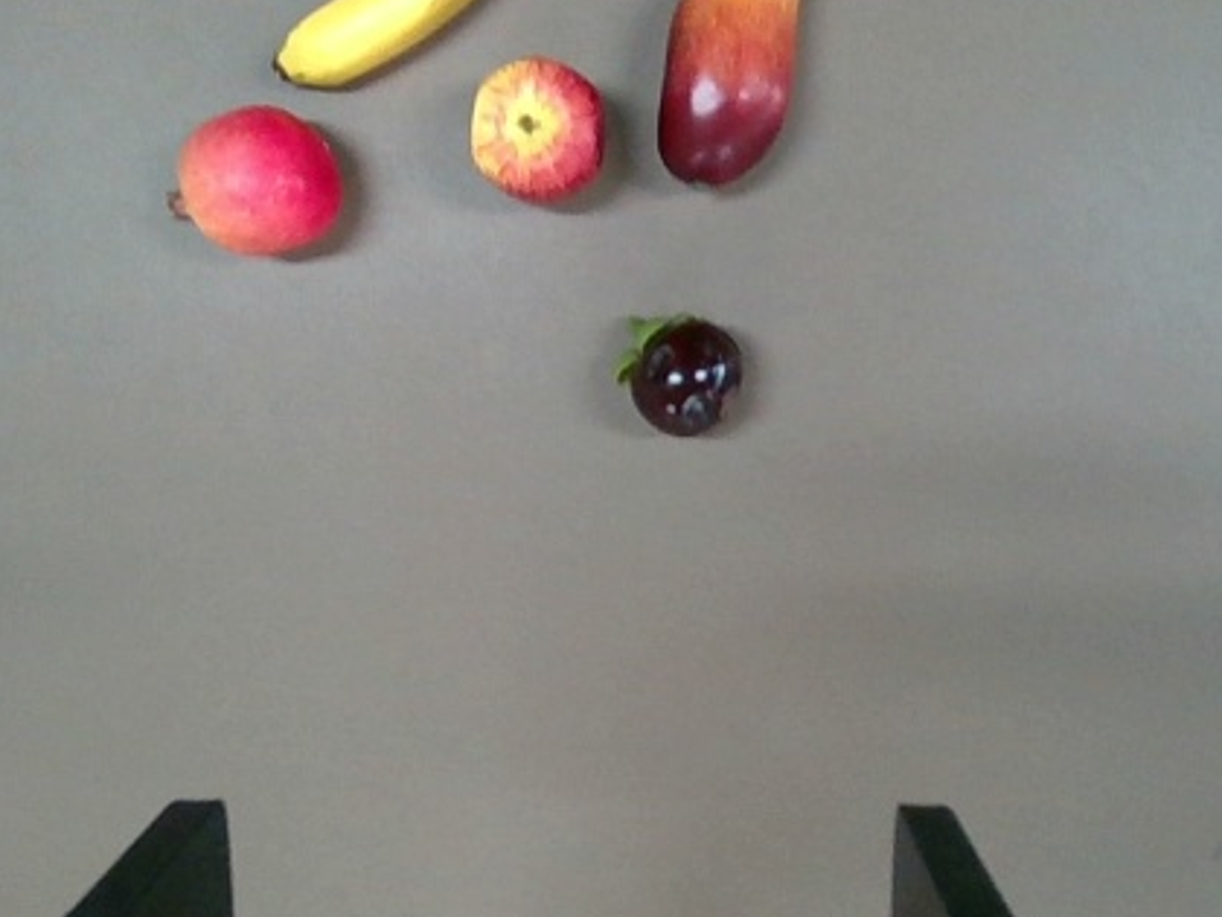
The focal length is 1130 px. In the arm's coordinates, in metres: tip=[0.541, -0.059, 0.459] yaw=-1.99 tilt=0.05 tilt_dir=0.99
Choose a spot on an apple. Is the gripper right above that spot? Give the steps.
Apple: at (536, 135)
Going straight down, the gripper lands at: (657, 483)
Gap right in the image: about -0.054 m
Gap up in the image: about 0.177 m
Image right, in the arm's axes = (cos(yaw), sin(yaw)) = (cos(-1.99), sin(-1.99)) = (-0.407, -0.913)
Image up, in the arm's axes = (-sin(yaw), cos(yaw)) = (0.913, -0.407)
Move = gap right * image right + gap up * image up = -0.054 * (-0.407, -0.913) + 0.177 * (0.913, -0.407) = (0.184, -0.023) m
Target = tip + move = (0.541, -0.059) + (0.184, -0.023) = (0.725, -0.082) m
Distance to move = sqrt(0.184^2 + (-0.023)^2) = 0.185 m
Lined up (within 0.02 m)? 0.185 >= 0.02, so no
